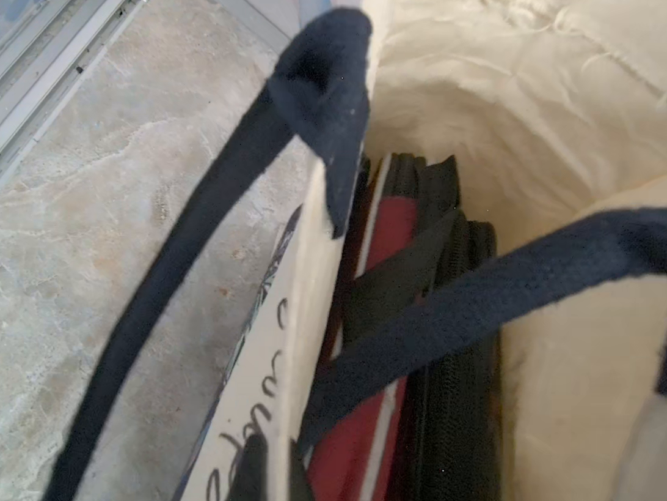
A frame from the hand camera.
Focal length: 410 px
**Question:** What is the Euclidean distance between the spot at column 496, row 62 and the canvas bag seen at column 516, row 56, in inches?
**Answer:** approximately 0.3 inches

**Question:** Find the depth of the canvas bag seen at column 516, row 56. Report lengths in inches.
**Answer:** approximately 6.3 inches

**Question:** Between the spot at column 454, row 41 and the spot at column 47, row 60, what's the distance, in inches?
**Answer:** approximately 11.0 inches

